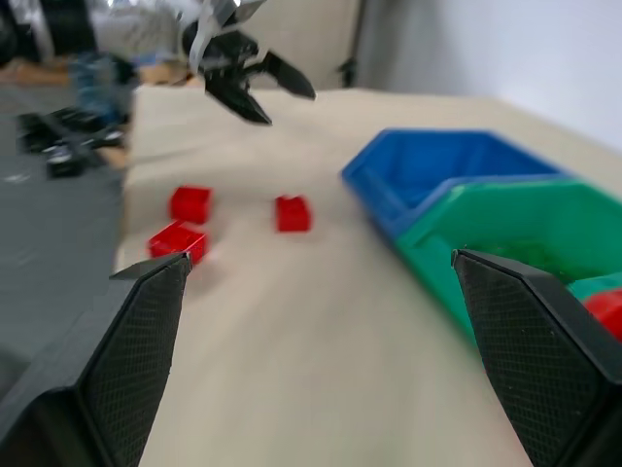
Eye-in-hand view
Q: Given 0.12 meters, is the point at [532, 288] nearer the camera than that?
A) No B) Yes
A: B) Yes
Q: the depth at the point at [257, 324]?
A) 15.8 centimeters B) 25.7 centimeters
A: B) 25.7 centimeters
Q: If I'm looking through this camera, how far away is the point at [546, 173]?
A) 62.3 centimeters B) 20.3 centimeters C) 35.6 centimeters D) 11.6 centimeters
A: C) 35.6 centimeters
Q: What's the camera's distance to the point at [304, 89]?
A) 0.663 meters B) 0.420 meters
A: B) 0.420 meters
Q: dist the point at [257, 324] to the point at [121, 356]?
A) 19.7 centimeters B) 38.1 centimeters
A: A) 19.7 centimeters
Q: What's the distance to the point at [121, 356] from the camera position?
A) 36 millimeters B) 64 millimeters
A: B) 64 millimeters
